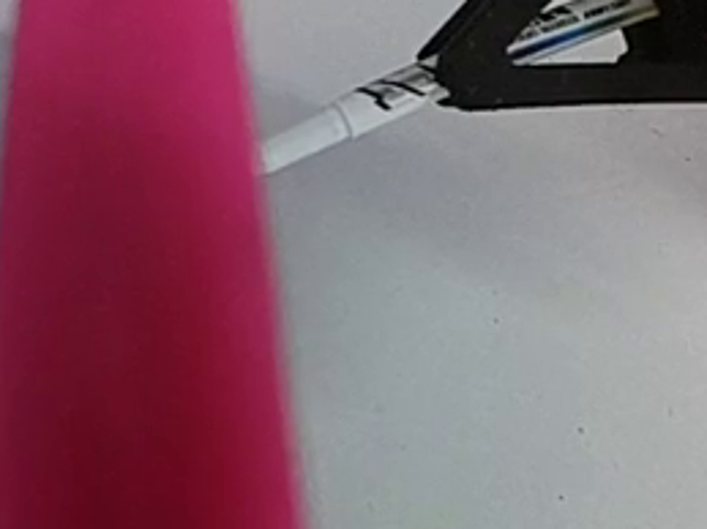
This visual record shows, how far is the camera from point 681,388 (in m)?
0.410

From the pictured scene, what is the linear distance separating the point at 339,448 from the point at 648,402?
0.485 ft

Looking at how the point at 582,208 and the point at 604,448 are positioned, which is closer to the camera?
the point at 604,448

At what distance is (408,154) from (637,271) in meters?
0.126

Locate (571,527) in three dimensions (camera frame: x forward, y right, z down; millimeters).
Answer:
(350, 87, 102)

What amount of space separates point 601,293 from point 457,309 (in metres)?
0.079

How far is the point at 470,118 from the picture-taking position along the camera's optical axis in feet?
1.581

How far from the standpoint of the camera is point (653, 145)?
1.684ft

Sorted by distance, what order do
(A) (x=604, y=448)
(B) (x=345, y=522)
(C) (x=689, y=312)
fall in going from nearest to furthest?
(B) (x=345, y=522), (A) (x=604, y=448), (C) (x=689, y=312)

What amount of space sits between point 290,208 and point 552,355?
0.132m

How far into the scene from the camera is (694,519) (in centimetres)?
36.8

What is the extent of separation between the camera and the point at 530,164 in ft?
1.549

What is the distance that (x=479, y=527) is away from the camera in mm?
340

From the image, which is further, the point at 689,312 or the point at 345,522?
the point at 689,312

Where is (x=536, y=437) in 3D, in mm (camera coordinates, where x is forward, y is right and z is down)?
(372, 75, 70)

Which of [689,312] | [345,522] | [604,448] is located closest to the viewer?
[345,522]

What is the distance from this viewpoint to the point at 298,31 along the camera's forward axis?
489 mm

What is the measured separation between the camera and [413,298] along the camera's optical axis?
398mm

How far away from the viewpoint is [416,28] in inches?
20.33

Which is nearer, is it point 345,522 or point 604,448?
point 345,522

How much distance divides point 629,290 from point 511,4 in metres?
0.259

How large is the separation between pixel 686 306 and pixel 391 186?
157 mm

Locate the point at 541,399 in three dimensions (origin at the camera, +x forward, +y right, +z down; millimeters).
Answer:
(384, 80, 56)
